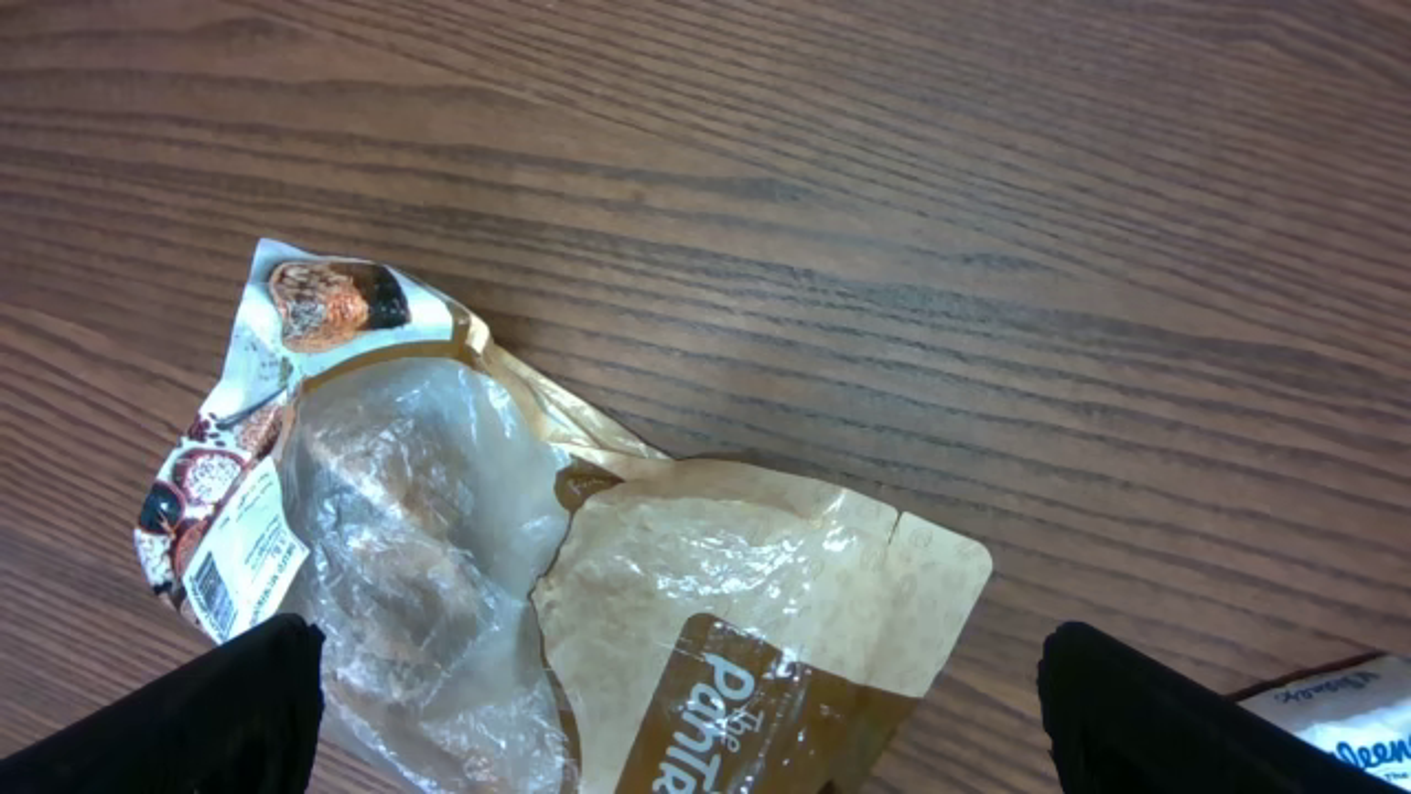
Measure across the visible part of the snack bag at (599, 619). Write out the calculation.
Actual size ≈ 21.2 cm
Opposite edges: (190, 428), (881, 751)
Size in the image = √((881 − 190)² + (751 − 428)²) = 763 px
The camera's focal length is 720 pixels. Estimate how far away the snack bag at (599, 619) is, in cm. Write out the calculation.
Depth = focal length × actual size ÷ size in the image = 720 × 21.2 ÷ 763 = 20.0 cm
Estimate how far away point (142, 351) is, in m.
0.24
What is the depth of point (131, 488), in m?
0.24
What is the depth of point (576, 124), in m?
0.23
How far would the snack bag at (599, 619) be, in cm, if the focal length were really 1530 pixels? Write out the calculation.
Depth = focal length × actual size ÷ size in the image = 1530 × 21.2 ÷ 763 = 42.5 cm
